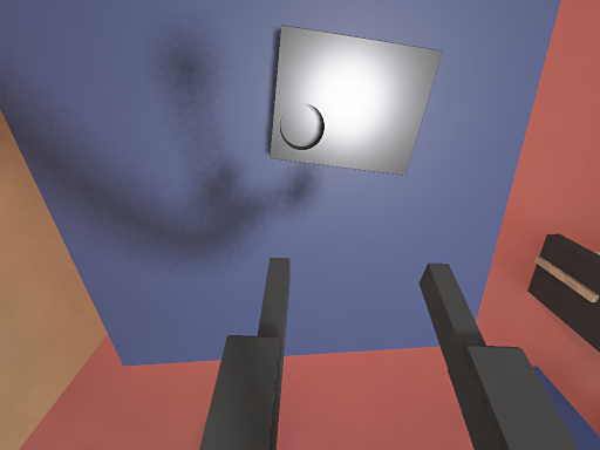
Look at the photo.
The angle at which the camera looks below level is 65 deg.
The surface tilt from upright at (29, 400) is 0 deg.
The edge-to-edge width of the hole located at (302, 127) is 5.1 cm.
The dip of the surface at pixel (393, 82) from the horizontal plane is 0 deg.
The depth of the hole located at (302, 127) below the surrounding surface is 2.6 cm.
